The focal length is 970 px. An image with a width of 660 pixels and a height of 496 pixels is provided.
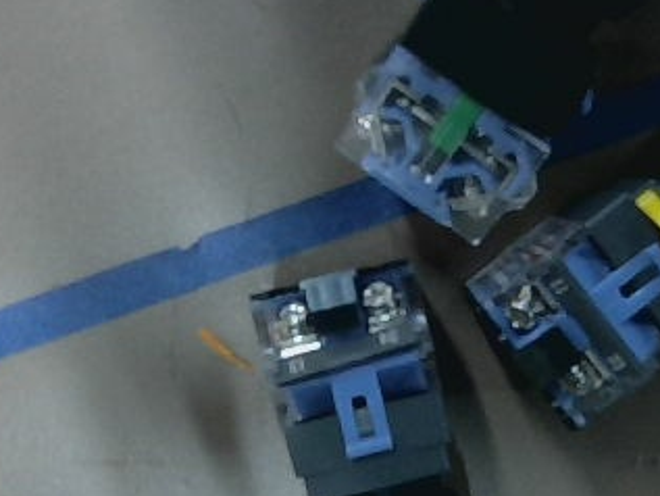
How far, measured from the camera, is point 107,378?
0.21 m

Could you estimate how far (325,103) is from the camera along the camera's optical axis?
0.20 m

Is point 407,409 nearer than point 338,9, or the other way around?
point 407,409

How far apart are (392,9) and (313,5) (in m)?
0.02

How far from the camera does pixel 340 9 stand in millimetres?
200

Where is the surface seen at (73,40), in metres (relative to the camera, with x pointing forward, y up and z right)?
(0.202, 0.041, -0.051)

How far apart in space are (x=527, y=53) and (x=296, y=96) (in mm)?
57

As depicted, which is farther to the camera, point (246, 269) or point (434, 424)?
point (246, 269)

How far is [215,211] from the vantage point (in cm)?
20.3

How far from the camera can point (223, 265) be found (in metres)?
0.20

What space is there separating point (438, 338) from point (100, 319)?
0.07 metres

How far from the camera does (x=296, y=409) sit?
16.9cm

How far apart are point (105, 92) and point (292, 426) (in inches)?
3.18

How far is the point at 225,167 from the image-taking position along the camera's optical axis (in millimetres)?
203

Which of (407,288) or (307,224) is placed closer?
(407,288)

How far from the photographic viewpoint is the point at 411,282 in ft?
0.56

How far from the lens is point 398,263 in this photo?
17.3 centimetres

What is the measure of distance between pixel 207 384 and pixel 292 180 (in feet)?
0.15

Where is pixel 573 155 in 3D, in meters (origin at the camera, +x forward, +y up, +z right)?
(0.200, 0.019, 0.051)

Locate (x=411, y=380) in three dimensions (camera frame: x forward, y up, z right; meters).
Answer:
(0.168, -0.023, 0.014)

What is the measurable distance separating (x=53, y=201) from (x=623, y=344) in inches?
4.63
